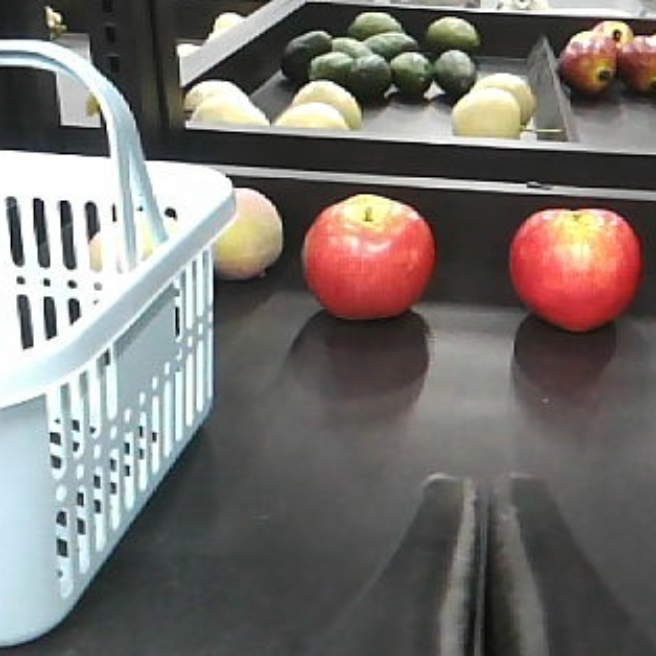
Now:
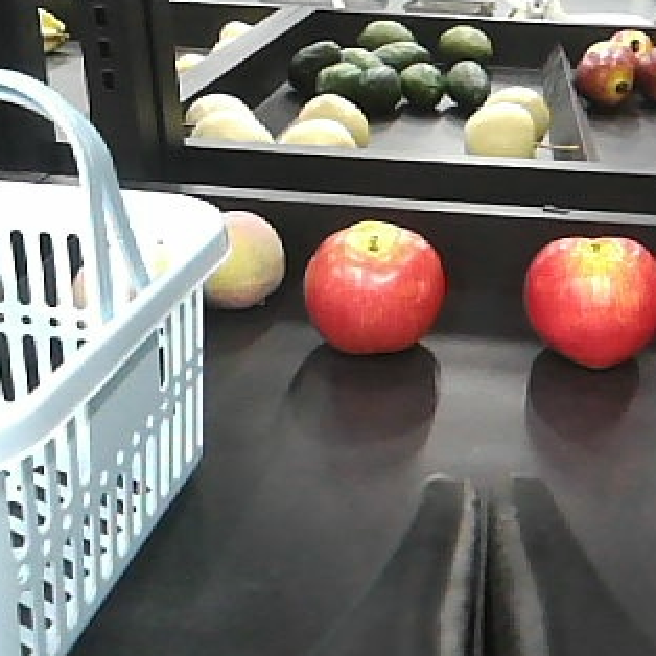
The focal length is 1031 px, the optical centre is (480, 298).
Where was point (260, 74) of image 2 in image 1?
[254, 62]
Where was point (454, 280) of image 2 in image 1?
[443, 251]
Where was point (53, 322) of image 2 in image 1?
[71, 285]
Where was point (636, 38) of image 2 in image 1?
[617, 28]
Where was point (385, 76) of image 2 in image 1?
[375, 64]
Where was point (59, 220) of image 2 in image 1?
[78, 188]
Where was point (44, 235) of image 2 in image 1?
[64, 202]
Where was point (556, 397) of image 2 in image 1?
[540, 357]
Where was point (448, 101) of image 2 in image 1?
[436, 89]
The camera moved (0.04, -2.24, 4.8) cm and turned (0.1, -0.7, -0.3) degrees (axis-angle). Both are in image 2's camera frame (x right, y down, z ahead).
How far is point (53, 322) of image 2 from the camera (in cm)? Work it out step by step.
Same point in image 1: (71, 285)
Lens distortion: small
With the camera's turn undone = (71, 285) rotated by (-0.1, 0.7, 0.3) degrees = (86, 285)
Parallax in y = 285 − 322 = -37 px
Pixels from centre = 285 − 298 = -13 px
Depth = (focal length × move down − pixels from centre × move ahead) / parallax = (1031 × (-2.24) − (-13) × 4.8) / (-37) = (-2309.44 − (-62.4)) / (-37) = -2247.04 / (-37) = 60.7 cm
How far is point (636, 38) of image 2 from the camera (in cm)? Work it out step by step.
Same point in image 1: (617, 28)
Lens distortion: small
With the camera's turn undone = (617, 28) rotated by (-0.1, 0.7, 0.3) degrees = (631, 30)
Parallax in y = 30 − 38 = -8 px, too small to triangulate
Depth by eye ≈ 144.8 cm
